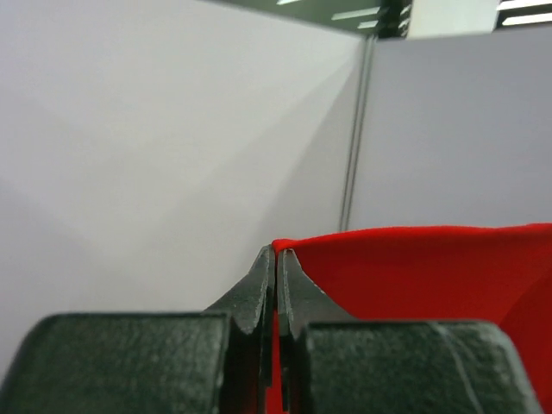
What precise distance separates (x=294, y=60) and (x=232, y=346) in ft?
3.144

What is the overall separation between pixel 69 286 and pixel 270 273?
78.1cm

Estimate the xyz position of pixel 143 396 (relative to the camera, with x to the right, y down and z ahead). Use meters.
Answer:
(-0.012, 0.016, 0.029)

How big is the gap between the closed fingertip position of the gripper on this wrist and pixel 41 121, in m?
0.641

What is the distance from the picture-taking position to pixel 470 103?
0.919m

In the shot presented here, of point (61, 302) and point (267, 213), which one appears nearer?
point (61, 302)

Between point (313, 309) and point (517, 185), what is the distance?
3.288 feet

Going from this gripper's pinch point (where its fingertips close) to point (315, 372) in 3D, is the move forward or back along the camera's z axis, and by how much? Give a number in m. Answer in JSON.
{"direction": "back", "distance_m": 0.117}

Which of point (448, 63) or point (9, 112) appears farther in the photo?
point (448, 63)

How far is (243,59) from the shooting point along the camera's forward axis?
2.652 feet

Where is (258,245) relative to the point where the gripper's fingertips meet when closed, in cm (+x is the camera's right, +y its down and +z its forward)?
(-6.6, 9.4, 88.1)

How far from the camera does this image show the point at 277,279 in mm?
106

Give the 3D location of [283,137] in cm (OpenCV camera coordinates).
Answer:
(0.7, -20.2, 96.3)

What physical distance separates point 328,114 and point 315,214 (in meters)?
0.331

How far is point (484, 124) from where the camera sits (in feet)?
2.962

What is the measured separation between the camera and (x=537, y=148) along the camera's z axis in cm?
83.5

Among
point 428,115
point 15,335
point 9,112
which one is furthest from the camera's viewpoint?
point 428,115

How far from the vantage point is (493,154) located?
897 millimetres

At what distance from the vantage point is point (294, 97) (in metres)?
0.942

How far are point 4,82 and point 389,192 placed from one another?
38.98 inches

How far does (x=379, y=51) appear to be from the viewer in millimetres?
1063

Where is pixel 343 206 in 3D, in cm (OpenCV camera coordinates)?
(22.8, -0.6, 122.2)

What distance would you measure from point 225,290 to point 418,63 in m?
0.884

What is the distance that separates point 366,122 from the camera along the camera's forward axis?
1126 mm

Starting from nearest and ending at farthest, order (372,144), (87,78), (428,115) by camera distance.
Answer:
(87,78), (428,115), (372,144)

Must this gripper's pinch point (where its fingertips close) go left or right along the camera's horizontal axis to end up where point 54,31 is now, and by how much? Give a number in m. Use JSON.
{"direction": "left", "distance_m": 0.381}
